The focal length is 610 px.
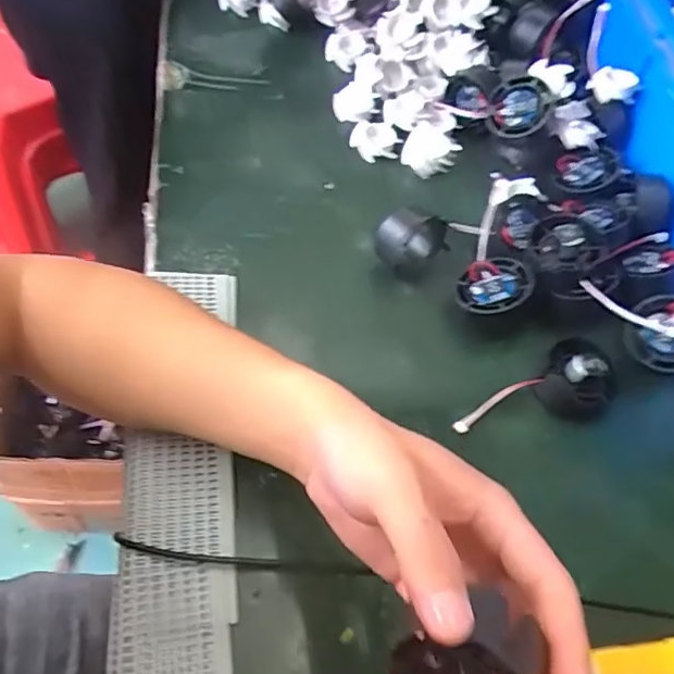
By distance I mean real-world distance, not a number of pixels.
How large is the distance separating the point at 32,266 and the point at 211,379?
140mm

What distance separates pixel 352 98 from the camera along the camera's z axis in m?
0.539

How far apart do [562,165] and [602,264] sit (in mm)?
125

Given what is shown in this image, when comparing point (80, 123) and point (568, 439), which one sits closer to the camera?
point (568, 439)

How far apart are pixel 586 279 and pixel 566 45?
0.807 feet

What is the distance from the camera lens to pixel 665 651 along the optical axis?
0.278 metres

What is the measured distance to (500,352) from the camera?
1.413 feet

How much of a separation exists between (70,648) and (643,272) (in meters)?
0.510

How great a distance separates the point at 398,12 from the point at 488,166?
0.583ft

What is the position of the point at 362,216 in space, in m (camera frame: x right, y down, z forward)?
(0.020, -0.096, 0.484)

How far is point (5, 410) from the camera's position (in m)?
0.885

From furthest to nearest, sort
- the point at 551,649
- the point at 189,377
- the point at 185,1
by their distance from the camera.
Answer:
1. the point at 185,1
2. the point at 189,377
3. the point at 551,649

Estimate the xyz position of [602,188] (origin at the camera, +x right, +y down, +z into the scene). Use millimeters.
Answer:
(217, -121, 498)

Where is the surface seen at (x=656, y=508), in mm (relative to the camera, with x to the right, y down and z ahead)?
(215, 115, 414)

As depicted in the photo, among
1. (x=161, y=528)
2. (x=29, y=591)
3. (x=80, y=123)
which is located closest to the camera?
(x=161, y=528)

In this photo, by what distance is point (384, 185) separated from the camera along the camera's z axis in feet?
1.668

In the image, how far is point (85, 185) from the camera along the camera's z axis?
0.941m

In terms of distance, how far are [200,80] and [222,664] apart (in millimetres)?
468

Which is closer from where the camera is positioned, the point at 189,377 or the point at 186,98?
the point at 189,377

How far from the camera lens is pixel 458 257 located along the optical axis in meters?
0.459

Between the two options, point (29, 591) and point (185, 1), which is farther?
point (185, 1)

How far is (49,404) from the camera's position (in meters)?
0.906

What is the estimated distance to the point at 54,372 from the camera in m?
0.355
